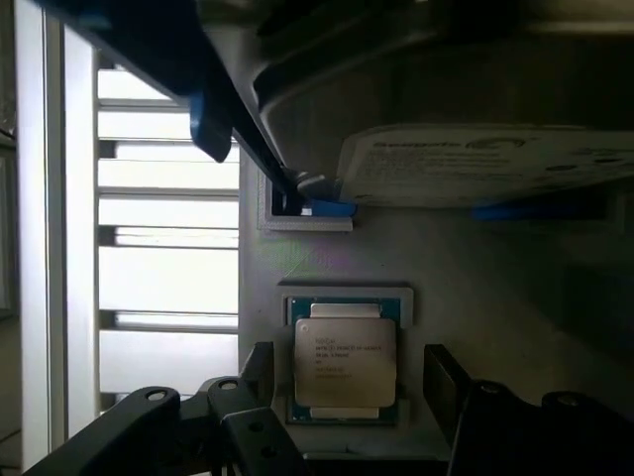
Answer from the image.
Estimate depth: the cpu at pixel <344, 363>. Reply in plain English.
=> The estimated depth of the cpu at pixel <344, 363> from the camera is 158 millimetres.
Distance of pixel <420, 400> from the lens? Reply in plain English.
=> The distance between the camera and pixel <420, 400> comes out to 173 millimetres.
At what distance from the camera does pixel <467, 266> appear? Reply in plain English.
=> From where the picture was taken, pixel <467, 266> is about 170 millimetres away.
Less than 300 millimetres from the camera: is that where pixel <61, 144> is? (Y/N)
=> Y
